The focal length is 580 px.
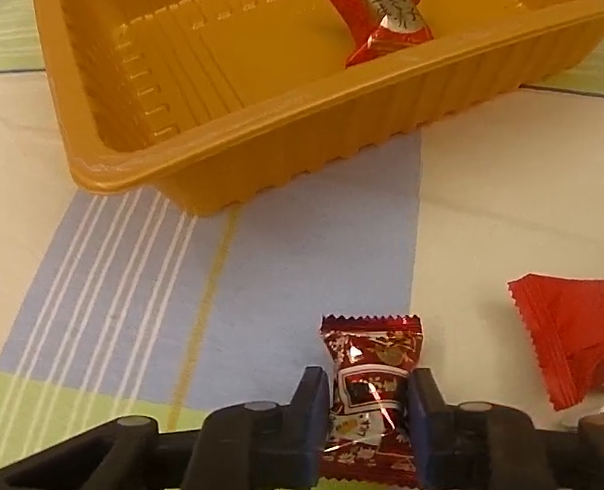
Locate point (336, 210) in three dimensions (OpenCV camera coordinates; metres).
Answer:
(0.013, -0.014, 0.227)

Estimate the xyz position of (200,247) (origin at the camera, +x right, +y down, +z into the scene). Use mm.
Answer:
(-39, 1, 221)

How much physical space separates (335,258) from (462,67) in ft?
0.288

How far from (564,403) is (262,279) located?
11.3cm

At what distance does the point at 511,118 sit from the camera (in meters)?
0.251

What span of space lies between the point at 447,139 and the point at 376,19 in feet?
0.212

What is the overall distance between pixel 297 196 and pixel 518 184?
0.092 metres

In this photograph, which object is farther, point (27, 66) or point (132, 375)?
point (27, 66)

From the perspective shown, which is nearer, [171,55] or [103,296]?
[103,296]

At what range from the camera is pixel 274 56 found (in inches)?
11.10

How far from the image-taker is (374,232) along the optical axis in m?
0.219

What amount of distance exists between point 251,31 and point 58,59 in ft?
0.416

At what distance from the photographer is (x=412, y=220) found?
0.221m

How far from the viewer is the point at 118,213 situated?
234mm

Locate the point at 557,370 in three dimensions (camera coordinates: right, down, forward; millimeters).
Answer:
(76, 38, 160)

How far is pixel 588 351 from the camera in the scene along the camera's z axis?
157 mm

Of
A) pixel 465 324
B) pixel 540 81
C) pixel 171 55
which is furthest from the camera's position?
pixel 171 55

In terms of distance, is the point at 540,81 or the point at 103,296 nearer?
the point at 103,296

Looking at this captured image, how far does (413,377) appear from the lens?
139 millimetres

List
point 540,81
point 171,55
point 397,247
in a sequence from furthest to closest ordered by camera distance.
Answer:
1. point 171,55
2. point 540,81
3. point 397,247

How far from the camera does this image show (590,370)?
0.503 feet

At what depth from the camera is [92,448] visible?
87 mm
